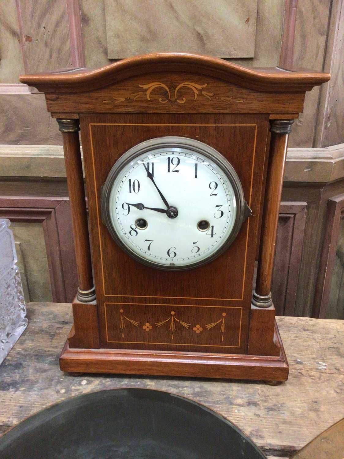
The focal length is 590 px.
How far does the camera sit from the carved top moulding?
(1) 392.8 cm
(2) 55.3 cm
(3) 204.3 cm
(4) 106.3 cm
2
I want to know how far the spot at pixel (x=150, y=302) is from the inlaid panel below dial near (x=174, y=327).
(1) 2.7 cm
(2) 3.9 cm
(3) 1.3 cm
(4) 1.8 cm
2
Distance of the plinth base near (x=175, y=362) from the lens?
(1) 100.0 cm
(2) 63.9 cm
2
